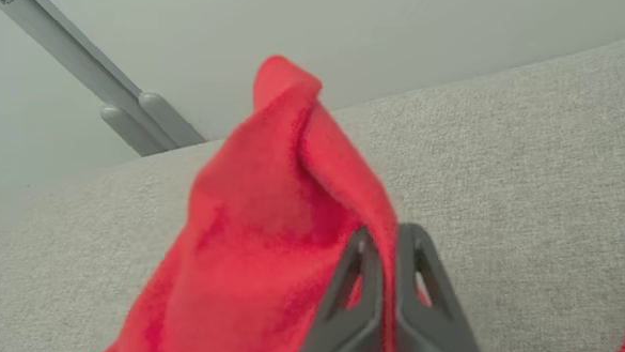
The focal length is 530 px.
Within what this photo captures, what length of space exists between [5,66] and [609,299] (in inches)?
31.22

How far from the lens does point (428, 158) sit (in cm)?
26.2

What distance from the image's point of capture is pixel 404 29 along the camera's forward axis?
572mm

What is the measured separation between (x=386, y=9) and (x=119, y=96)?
0.404 meters

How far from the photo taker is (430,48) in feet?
1.908

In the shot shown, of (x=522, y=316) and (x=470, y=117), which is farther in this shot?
(x=470, y=117)

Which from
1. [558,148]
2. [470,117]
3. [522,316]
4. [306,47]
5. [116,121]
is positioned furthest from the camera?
[116,121]

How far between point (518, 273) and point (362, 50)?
45.1 centimetres

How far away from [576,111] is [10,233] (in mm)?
403

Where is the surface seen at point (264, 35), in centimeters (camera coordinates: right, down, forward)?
(-5.4, -16.3, 63.1)

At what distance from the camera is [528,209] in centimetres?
21.3

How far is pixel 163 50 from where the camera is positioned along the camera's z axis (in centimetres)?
68.5

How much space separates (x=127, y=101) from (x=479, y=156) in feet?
2.051

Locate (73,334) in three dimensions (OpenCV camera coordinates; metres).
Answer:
(-0.131, 0.088, 0.302)

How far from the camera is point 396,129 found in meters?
0.289

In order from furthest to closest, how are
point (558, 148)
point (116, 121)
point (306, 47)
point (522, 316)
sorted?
point (116, 121) > point (306, 47) > point (558, 148) > point (522, 316)

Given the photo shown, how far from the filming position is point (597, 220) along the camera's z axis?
0.639 ft

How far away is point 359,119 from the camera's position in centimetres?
31.3

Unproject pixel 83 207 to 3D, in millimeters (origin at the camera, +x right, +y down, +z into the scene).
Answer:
(-161, 23, 394)

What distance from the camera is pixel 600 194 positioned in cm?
20.2

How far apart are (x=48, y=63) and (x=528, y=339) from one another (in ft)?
2.374
